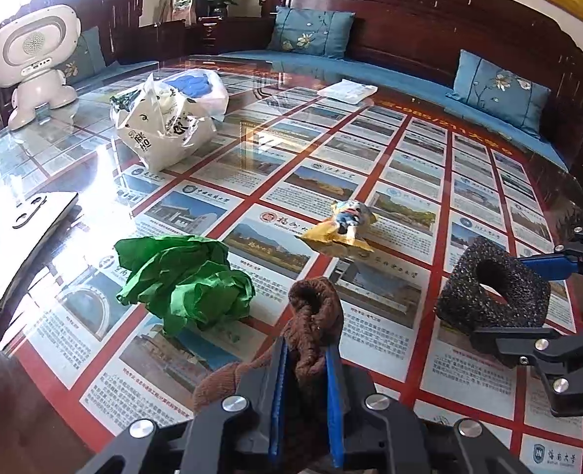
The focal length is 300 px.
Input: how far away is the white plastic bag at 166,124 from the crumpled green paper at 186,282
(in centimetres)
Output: 21.2 cm
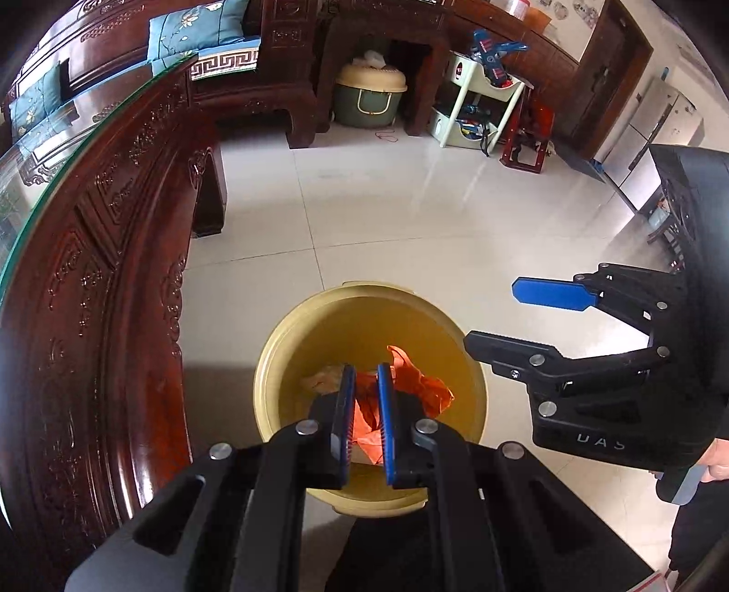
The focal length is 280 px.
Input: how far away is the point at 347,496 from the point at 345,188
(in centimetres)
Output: 86.5 cm
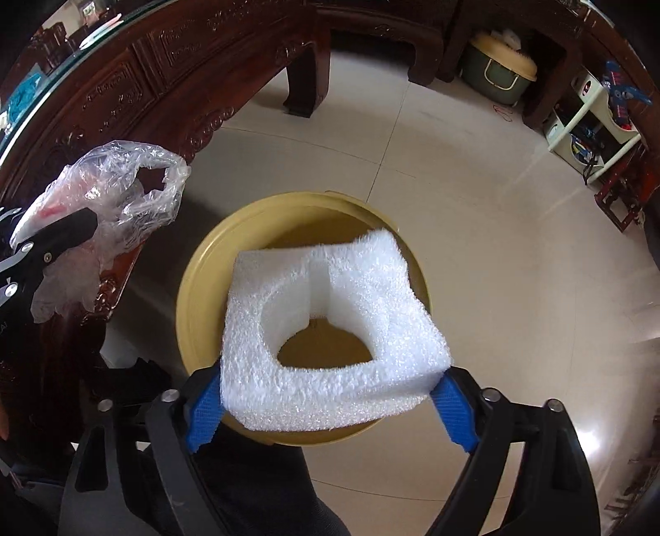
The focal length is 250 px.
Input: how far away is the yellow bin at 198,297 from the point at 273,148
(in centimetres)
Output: 52.5 cm
